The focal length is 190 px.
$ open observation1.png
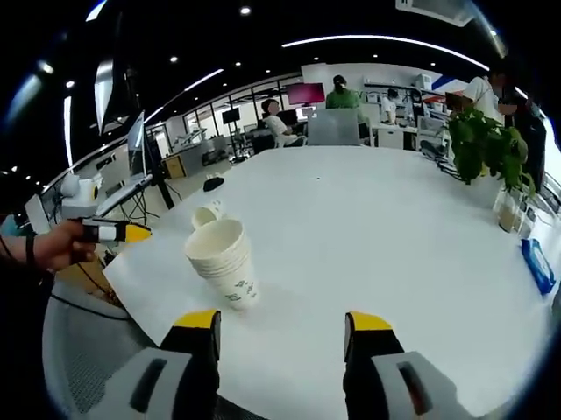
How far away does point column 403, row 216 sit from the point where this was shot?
34.9 cm
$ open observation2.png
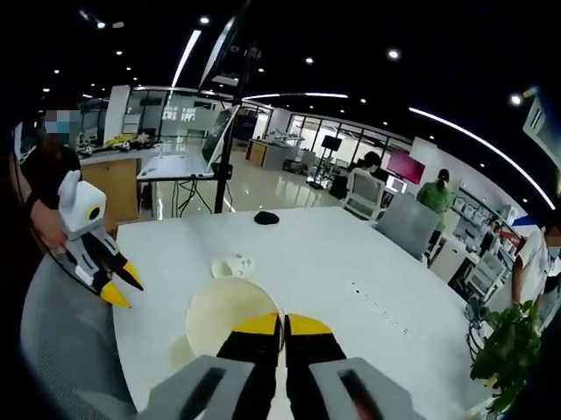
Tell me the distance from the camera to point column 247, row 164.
505.4 cm
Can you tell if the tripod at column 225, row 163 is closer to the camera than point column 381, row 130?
yes
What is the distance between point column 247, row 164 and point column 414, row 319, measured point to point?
525.3 cm
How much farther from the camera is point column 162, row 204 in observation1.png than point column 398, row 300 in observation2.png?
254.9 cm
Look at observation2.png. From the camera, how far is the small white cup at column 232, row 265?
36.5 cm
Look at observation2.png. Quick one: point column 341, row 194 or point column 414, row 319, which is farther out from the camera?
point column 341, row 194
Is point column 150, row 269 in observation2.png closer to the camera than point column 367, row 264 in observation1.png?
no
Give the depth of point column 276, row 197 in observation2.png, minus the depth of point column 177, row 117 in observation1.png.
-172.9 cm
